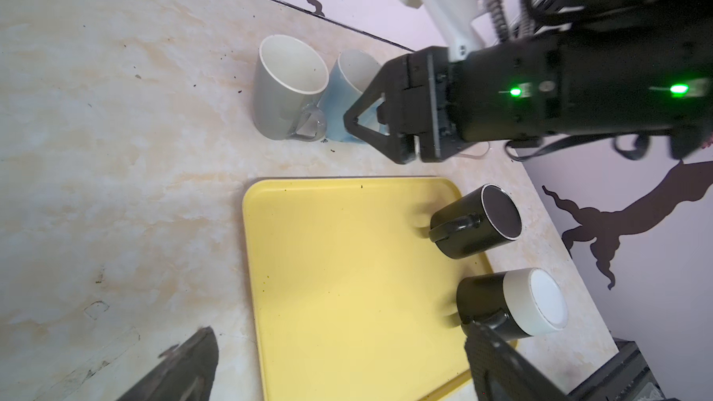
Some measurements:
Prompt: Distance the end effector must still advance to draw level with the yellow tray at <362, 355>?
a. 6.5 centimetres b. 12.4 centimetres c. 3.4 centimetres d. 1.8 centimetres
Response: b.

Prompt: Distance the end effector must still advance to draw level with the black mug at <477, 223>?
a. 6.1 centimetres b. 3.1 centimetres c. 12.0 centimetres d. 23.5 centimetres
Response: d.

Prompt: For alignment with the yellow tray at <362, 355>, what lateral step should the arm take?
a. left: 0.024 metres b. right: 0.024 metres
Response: b.

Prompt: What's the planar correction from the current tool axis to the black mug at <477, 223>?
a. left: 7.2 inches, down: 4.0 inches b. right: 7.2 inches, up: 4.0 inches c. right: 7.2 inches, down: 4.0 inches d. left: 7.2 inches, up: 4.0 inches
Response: c.

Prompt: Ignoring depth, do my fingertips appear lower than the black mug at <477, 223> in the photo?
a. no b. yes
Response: b.

